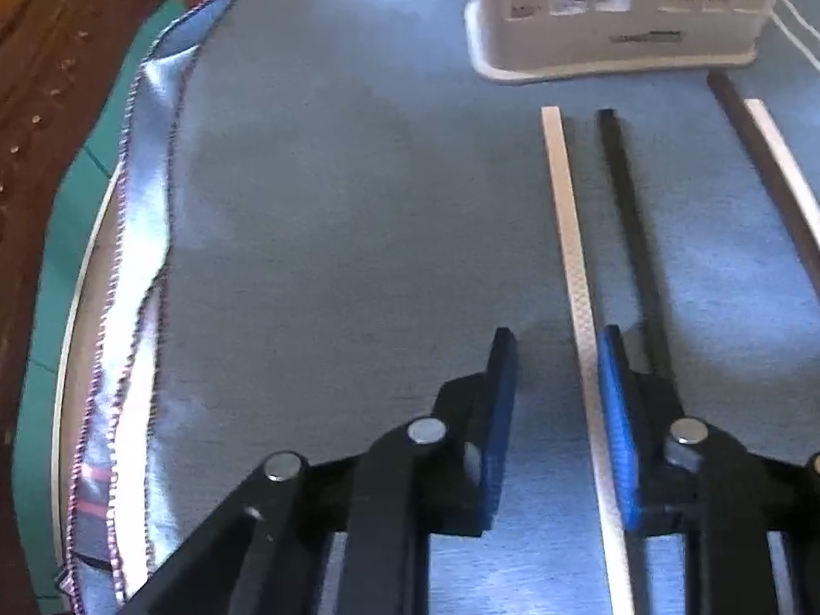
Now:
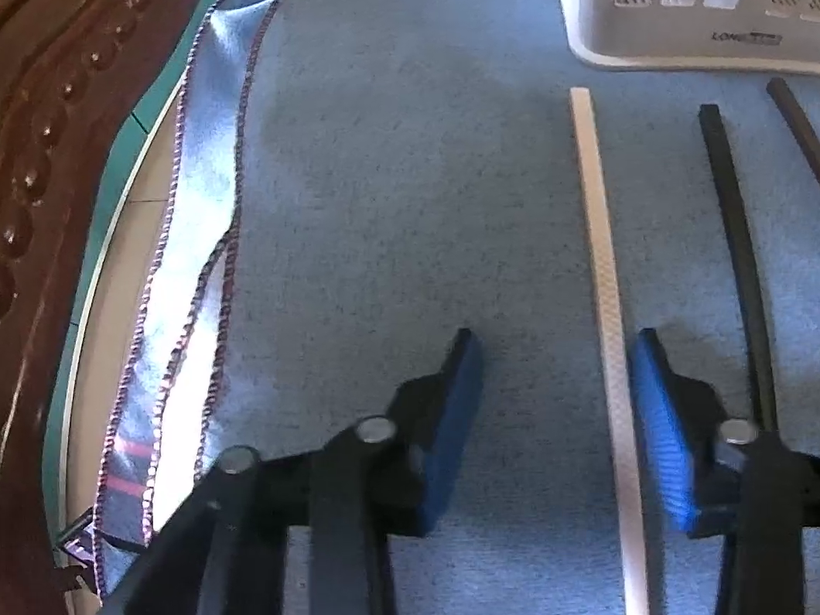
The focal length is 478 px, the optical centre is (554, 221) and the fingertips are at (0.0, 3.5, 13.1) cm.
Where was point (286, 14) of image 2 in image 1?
[208, 60]
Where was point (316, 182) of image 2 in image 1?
[234, 217]
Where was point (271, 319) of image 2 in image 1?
[198, 345]
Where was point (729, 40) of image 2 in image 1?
[628, 42]
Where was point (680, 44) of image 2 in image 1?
[578, 51]
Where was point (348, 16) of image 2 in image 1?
[264, 57]
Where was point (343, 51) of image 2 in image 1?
[259, 91]
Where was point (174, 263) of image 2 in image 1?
[123, 301]
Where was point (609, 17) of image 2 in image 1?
[501, 33]
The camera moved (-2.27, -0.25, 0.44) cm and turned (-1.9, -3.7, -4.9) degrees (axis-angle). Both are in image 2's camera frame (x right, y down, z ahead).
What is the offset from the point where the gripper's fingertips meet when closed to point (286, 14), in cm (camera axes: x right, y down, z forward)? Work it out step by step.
In image 1: (208, 60)
Lens distortion: too large to triangulate
Depth by eye ≈ 15.5 cm
Right of the camera ≈ -10.7 cm
Down from the camera ≈ -8.2 cm
From the fingertips = (right, down, depth) - fingertips = (-10.7, -8.2, 15.5) - (0.0, 3.5, 13.1) = (-10.7, -11.7, 2.4) cm
Would the fingertips close on that exact spot? no
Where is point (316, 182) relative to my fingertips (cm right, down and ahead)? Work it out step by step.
In image 1: (234, 217)
Lens distortion: too large to triangulate
Depth by eye ≈ 13.6 cm
Right of the camera ≈ -7.5 cm
Down from the camera ≈ -1.2 cm
From the fingertips = (right, down, depth) - fingertips = (-7.5, -1.2, 13.6) - (0.0, 3.5, 13.1) = (-7.5, -4.7, 0.5) cm
Would the fingertips close on that exact spot? no
